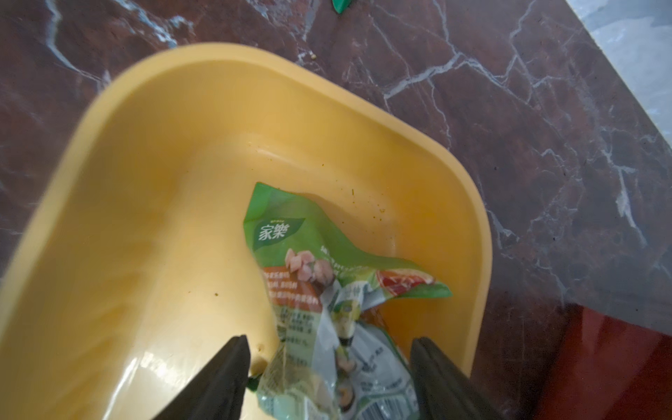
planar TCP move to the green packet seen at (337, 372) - Right: 0.3 centimeters, down: 0.2 centimeters
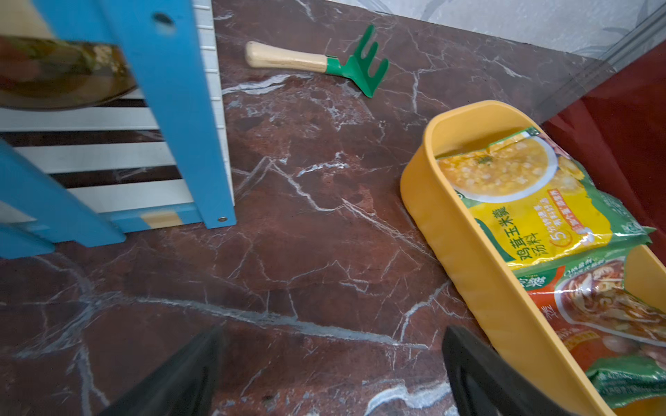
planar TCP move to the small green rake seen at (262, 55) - Left: 7.1 centimeters, up: 10.9 centimeters
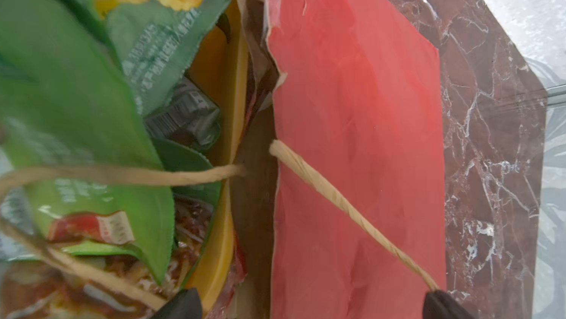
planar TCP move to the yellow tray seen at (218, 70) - Left: 5.2 centimeters, up: 6.3 centimeters
